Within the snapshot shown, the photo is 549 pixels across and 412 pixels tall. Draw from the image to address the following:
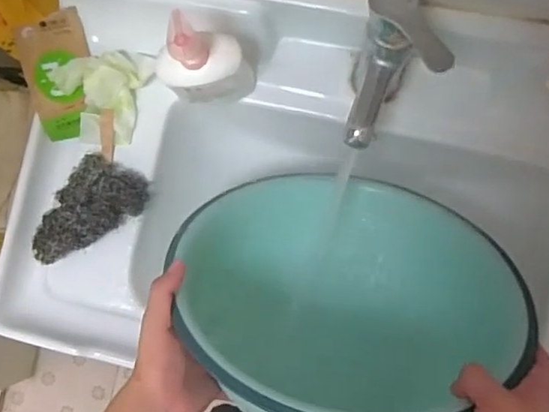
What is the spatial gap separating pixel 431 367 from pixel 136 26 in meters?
0.537

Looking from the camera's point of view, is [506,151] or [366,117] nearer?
[366,117]

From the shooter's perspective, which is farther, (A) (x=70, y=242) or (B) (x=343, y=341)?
(A) (x=70, y=242)

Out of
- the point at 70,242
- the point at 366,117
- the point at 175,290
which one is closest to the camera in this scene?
the point at 175,290

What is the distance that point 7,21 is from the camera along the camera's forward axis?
694 millimetres

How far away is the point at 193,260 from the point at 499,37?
1.377ft

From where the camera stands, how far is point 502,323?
0.564m

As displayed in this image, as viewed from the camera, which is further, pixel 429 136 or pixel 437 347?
pixel 429 136

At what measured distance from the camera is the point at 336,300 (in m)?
0.613

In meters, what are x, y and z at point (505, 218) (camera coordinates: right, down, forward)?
(0.278, 0.016, 0.719)

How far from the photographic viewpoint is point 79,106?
700mm

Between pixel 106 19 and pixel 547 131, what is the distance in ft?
1.822

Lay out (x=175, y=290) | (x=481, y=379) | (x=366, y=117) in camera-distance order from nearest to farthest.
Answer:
(x=481, y=379) → (x=175, y=290) → (x=366, y=117)

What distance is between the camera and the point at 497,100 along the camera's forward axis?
69.0 centimetres

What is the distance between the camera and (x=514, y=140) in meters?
0.703

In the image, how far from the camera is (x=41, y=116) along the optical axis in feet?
2.233

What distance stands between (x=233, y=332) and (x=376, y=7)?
0.352 meters

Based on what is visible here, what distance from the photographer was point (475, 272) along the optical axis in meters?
0.593

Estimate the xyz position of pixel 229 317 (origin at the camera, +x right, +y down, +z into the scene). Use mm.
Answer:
(-50, 120, 603)

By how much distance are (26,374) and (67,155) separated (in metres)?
0.990

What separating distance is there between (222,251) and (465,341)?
0.848ft

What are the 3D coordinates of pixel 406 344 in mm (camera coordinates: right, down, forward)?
(132, 141, 589)

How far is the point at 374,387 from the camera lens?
0.578 meters
